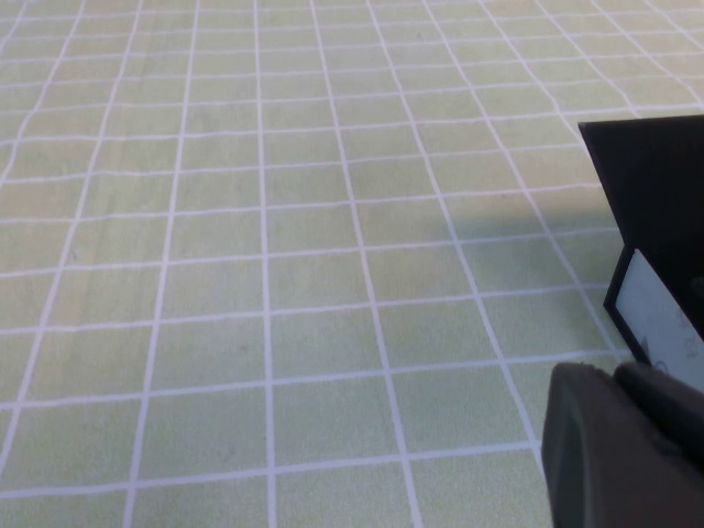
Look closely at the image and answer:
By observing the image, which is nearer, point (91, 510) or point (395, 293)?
point (91, 510)

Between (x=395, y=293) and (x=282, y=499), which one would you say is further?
(x=395, y=293)

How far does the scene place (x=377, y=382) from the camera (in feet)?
0.928

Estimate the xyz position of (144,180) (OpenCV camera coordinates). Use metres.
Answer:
(-0.121, -0.055, 0.397)

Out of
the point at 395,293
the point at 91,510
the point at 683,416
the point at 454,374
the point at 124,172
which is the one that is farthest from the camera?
the point at 124,172

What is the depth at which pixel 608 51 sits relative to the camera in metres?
0.522

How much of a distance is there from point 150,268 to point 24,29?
1.158 ft

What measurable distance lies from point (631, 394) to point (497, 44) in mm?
487

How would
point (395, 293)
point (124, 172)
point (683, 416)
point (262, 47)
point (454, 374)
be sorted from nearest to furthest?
point (683, 416)
point (454, 374)
point (395, 293)
point (124, 172)
point (262, 47)

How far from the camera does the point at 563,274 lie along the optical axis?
0.330 metres

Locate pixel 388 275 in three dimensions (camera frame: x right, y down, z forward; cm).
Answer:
(2.1, 0.1, 33.2)

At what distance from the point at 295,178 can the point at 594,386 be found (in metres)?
0.313

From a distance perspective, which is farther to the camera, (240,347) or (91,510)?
(240,347)

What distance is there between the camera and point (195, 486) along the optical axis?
249 mm

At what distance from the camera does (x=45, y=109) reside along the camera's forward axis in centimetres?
46.2

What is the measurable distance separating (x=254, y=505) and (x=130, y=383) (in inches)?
3.21

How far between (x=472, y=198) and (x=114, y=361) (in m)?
0.210

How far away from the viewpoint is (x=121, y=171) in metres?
0.406

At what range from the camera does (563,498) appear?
0.102 meters

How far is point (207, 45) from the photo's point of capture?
1.767 feet

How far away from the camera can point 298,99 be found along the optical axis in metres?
0.470

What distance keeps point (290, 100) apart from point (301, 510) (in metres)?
0.309

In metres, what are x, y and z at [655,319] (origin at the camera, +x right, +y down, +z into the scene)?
(0.121, 0.018, 0.265)
